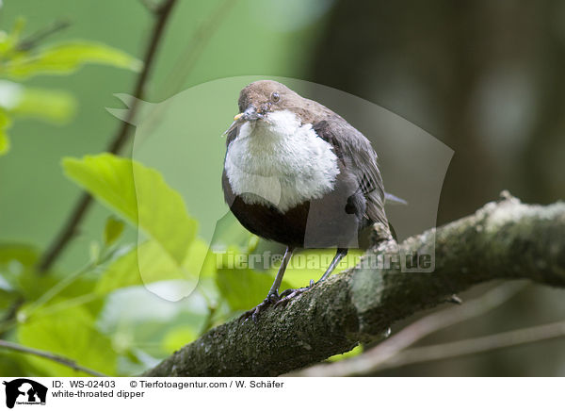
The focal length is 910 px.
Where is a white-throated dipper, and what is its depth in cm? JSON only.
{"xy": [299, 176], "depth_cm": 47.4}
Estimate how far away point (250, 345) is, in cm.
48.1
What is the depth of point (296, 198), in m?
0.479
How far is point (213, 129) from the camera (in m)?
0.514
